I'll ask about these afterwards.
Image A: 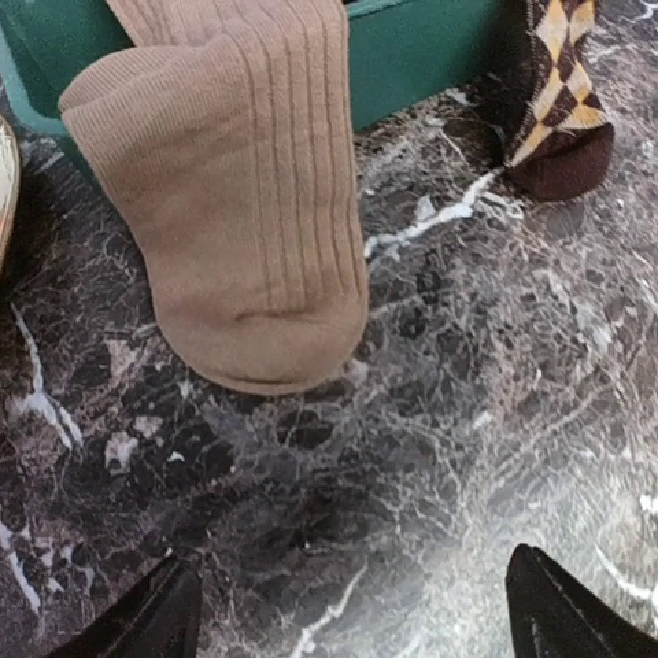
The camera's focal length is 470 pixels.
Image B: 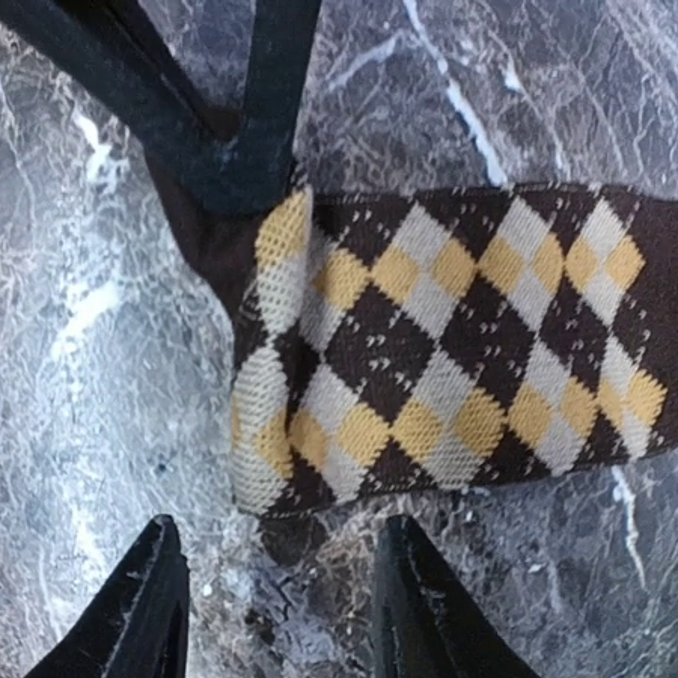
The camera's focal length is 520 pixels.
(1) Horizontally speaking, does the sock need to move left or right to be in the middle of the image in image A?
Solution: Right.
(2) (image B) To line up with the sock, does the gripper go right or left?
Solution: Right.
